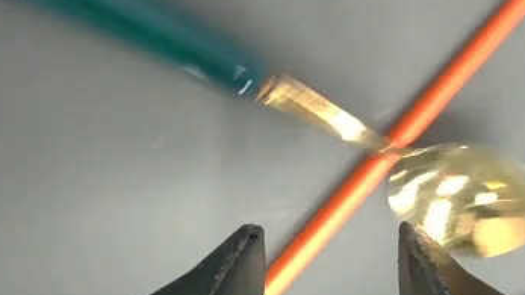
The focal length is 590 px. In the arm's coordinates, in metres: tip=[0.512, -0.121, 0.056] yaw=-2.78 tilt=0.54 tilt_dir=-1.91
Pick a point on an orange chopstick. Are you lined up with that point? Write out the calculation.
Orange chopstick: at (372, 168)
Going straight down, the gripper lands at: (291, 181)
Error right in the picture ~ 0.025 m
Error up in the picture ~ 0.001 m
Picture right, in the arm's axes = (cos(yaw), sin(yaw)) = (cos(-2.78), sin(-2.78)) = (-0.935, -0.354)
Picture up, in the arm's axes = (-sin(yaw), cos(yaw)) = (0.354, -0.935)
Move = error right * picture right + error up * picture up = 0.025 * (-0.935, -0.354) + 0.001 * (0.354, -0.935) = (-0.023, -0.010) m
Goal = tip + move = (0.512, -0.121) + (-0.023, -0.010) = (0.489, -0.131) m
Length of the move = sqrt((-0.023)**2 + (-0.010)**2) = 0.025 m
Lined up (within 0.02 m)? 0.025 >= 0.02, so no
